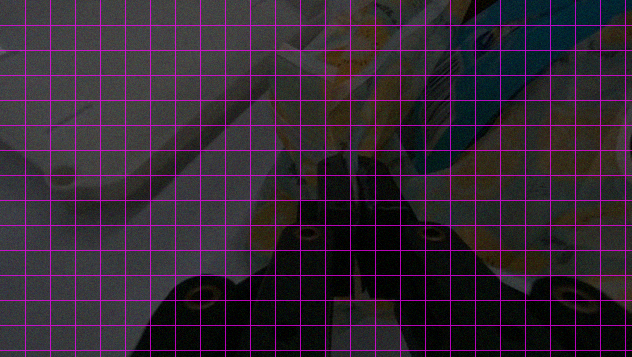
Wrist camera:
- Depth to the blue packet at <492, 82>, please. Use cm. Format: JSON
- {"estimate_cm": 14.4}
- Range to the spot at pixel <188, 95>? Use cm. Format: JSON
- {"estimate_cm": 27.3}
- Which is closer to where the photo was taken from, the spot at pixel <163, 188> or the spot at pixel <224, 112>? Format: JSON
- {"estimate": "spot at pixel <163, 188>"}
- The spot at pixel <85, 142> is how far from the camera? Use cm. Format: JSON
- {"estimate_cm": 22.3}
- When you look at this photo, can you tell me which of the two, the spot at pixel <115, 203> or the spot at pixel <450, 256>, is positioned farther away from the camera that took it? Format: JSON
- {"estimate": "spot at pixel <115, 203>"}
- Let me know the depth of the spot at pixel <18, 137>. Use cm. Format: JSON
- {"estimate_cm": 20.8}
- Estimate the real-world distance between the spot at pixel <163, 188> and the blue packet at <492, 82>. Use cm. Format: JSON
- {"estimate_cm": 21.4}
